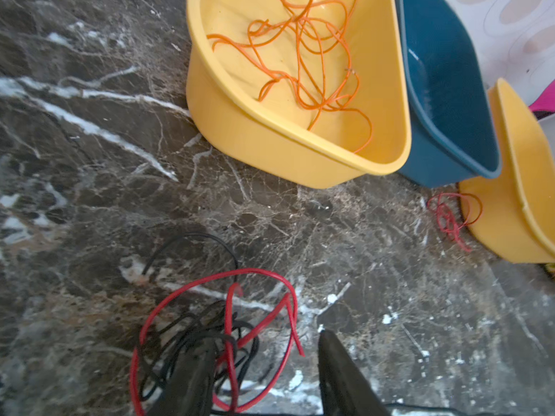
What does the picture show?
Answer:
A gripper is over tangled red and black wires on a dark marbled surface, with yellow and blue bins nearby, one holding orange wire.
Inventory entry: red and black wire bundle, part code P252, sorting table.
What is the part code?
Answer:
P252
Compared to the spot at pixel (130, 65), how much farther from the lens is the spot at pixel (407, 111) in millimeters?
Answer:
around 35 mm
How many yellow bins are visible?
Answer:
There are two yellow bins.
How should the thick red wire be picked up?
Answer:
Pinch gently and lift slowly, avoiding snags.
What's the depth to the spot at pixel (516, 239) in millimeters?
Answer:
around 302 mm
